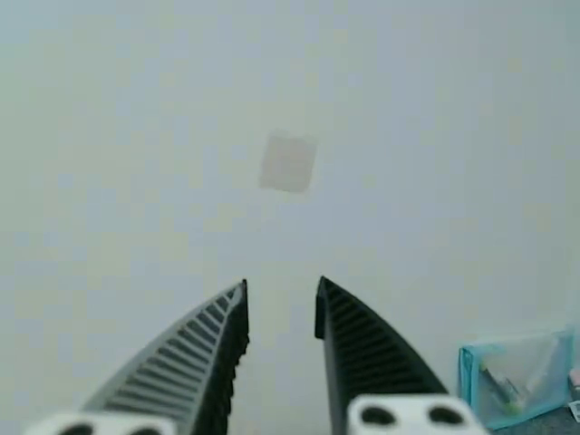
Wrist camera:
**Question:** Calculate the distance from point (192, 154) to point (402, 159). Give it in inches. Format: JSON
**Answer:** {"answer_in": 8.0}

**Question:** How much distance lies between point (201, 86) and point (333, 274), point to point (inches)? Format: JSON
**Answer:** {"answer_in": 8.8}

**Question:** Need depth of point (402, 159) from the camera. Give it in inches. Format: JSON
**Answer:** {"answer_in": 16.1}

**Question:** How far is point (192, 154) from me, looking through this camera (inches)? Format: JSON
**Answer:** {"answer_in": 13.7}

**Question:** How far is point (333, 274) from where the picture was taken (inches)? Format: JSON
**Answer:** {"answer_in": 16.8}

